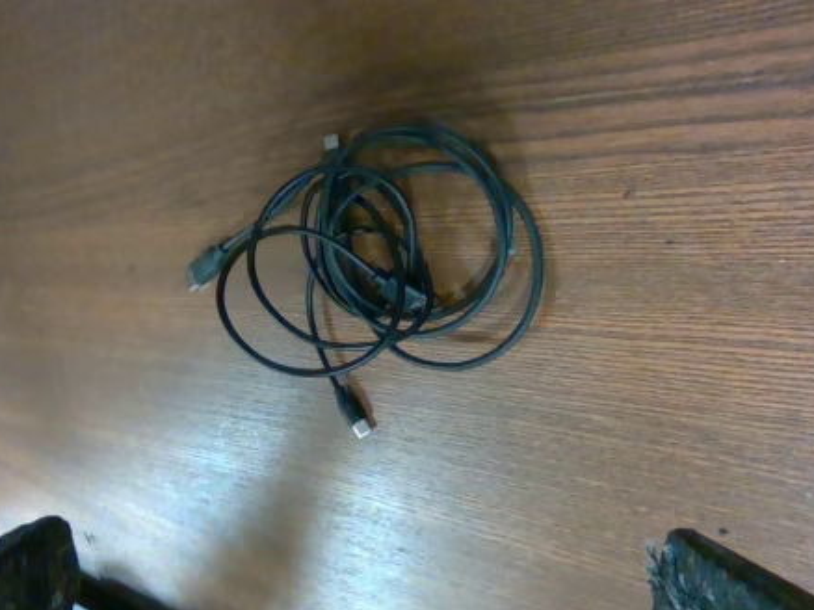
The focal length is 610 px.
which way to nudge the arm for the small plug at <205, 266>, left or right
Options: right | left
left
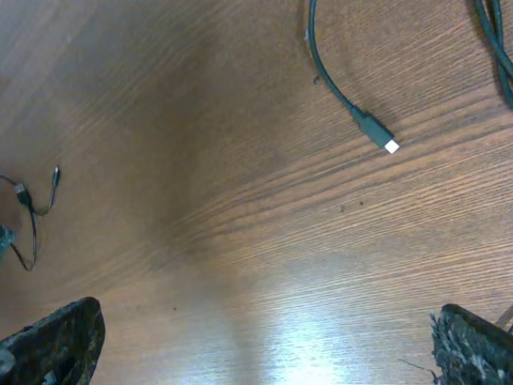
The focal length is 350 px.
which way to nudge the arm for the plug at <374, 128>, left or right
Options: right | left
right
